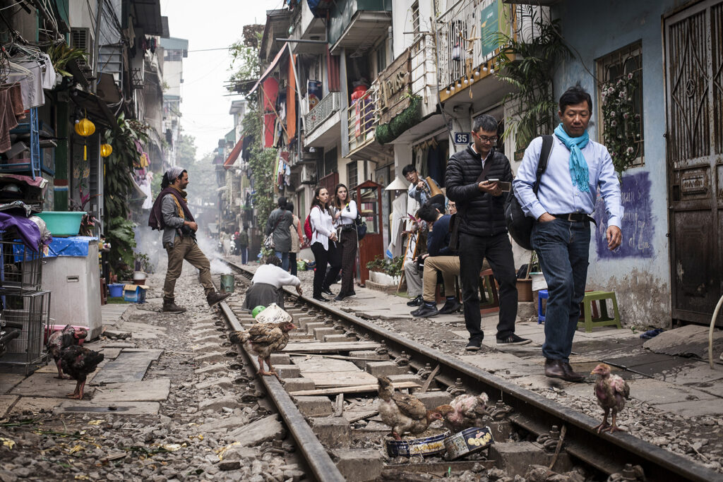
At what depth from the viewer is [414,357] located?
20.1 ft

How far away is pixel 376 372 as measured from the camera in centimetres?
559

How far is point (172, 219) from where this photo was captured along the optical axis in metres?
10.6

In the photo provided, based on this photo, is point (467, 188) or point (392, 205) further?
point (392, 205)

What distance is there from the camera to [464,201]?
20.8ft

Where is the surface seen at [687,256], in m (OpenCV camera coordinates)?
(3.35, 0.16, 7.02)

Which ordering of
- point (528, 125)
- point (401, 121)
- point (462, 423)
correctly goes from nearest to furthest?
point (462, 423) → point (528, 125) → point (401, 121)

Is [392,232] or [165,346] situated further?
[392,232]

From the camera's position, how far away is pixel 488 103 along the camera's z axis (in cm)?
1308

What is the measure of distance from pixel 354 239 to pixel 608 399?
8.82m

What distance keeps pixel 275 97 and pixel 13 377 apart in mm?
28460

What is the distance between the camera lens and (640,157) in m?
7.95

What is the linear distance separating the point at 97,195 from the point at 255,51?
27.0 meters

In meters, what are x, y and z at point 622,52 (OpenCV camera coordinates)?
(3.20, -2.32, 8.38)

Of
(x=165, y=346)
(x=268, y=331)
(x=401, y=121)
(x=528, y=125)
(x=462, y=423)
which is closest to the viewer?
(x=462, y=423)

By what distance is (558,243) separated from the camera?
4805mm

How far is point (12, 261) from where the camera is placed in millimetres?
6109

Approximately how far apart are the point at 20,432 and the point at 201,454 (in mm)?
1103

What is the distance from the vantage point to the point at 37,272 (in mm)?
6098

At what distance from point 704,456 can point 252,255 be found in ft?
112

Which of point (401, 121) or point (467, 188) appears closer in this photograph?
point (467, 188)

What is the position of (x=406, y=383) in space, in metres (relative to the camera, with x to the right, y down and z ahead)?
(0.33, 1.05, 5.01)

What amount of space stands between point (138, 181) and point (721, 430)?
29.7 metres
